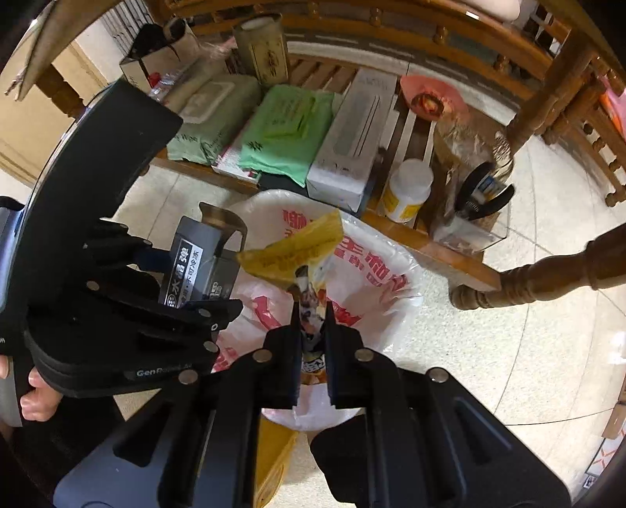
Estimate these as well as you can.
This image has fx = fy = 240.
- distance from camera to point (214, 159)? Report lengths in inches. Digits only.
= 12.9
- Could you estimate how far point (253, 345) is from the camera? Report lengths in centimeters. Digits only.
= 33.2
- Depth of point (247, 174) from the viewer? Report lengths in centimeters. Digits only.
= 31.7
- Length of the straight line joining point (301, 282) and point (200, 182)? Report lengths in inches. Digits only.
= 21.9
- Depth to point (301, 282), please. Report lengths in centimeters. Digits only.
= 9.9
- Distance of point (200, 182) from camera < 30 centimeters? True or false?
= False.
